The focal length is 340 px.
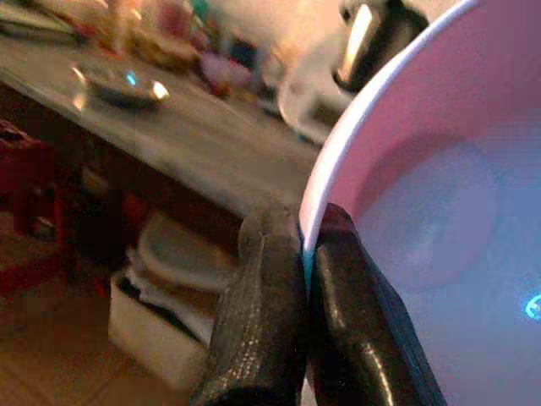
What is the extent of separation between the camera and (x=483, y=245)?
0.452 ft

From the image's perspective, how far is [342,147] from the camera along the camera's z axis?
74 millimetres

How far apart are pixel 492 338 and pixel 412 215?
66 millimetres

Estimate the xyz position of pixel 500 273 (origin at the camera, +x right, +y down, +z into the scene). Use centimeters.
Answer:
(9.4, 3.1, 14.0)

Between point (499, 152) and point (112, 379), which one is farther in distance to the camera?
point (112, 379)

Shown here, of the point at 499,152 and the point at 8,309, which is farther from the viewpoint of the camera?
the point at 8,309

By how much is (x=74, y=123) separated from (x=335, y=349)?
19.99 inches

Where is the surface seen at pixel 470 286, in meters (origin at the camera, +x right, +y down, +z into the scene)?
(0.082, 0.036, 0.140)

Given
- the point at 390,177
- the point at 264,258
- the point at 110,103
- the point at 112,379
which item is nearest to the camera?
the point at 264,258

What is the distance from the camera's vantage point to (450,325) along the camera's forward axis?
5.47 inches

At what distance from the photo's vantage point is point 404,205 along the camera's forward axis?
12.5 cm

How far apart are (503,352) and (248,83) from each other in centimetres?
80.5

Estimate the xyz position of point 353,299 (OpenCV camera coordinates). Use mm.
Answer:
(15, 18, 61)

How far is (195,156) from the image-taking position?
0.457 metres

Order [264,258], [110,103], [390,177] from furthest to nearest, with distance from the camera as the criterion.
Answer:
[110,103]
[390,177]
[264,258]

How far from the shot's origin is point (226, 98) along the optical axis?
857 millimetres

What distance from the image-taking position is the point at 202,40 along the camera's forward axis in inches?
35.36

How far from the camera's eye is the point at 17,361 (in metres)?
0.813

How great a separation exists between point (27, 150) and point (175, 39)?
0.462 metres

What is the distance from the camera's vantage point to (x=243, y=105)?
0.852 m

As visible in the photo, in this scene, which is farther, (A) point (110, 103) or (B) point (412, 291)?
(A) point (110, 103)

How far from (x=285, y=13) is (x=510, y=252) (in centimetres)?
89.1

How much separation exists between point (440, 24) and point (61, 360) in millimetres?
1038
